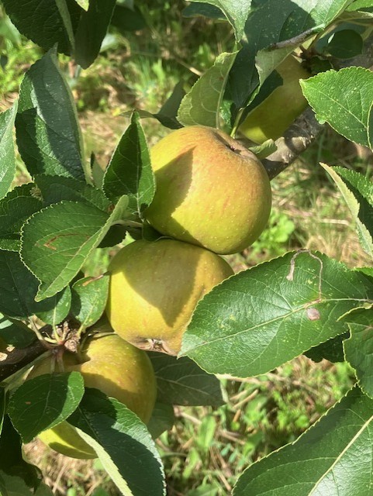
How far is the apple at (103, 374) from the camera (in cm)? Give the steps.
Opposite edges: (39, 435), (157, 384)
Actual size: about 6.8 cm
Apparent size = sqrt((157 - 39)^2 + (435 - 384)^2) = 129 px
Focal length: about 580 px
Distance = focal length * actual size / apparent size = 580 * 6.8 / 129 = 30.6 cm
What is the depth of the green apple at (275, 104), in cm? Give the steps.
Opposite edges: (303, 66), (252, 142)
Actual size: about 6.1 cm
Apparent size = sqrt((303 - 252)^2 + (142 - 66)^2) = 92 px
Distance = focal length * actual size / apparent size = 580 * 6.1 / 92 = 38.5 cm
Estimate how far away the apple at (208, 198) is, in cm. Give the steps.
Opposite edges: (211, 127), (211, 251)
Actual size: about 6.0 cm
Apparent size = 251 - 127 = 124 px
Distance = focal length * actual size / apparent size = 580 * 6.0 / 124 = 28.1 cm
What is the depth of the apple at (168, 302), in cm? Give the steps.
Opposite edges: (198, 246), (130, 344)
Actual size: about 5.8 cm
Apparent size = sqrt((198 - 130)^2 + (344 - 246)^2) = 119 px
Distance = focal length * actual size / apparent size = 580 * 5.8 / 119 = 28.3 cm
